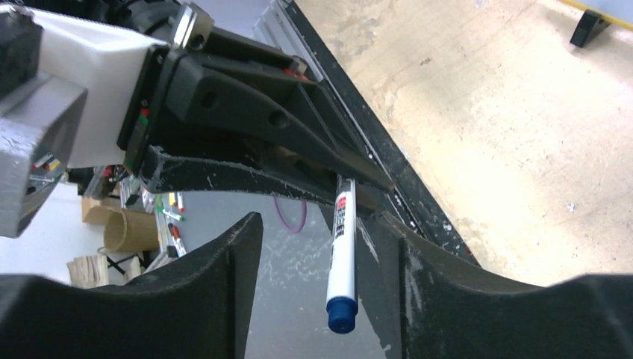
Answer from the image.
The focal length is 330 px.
the point at (116, 158) observed depth	146 mm
Euclidean the point at (176, 321)–the point at (475, 61)	400 mm
the point at (86, 256)/the point at (507, 78) farther from lens	The point at (86, 256)
greater camera distance (the point at (176, 321), the point at (502, 28))	The point at (502, 28)
nearer item, the point at (130, 191) vs the point at (475, 61)	The point at (475, 61)
point-to-point distance the point at (130, 191)–the point at (116, 158)	1141 mm
